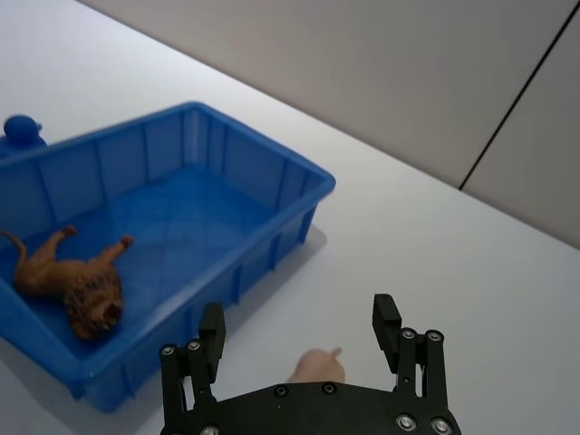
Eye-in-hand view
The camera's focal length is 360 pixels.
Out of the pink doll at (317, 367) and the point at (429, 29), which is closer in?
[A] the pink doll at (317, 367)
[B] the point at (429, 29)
A

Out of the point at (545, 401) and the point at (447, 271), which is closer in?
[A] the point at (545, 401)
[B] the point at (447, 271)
A

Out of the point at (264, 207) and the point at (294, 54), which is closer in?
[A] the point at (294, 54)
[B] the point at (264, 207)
B

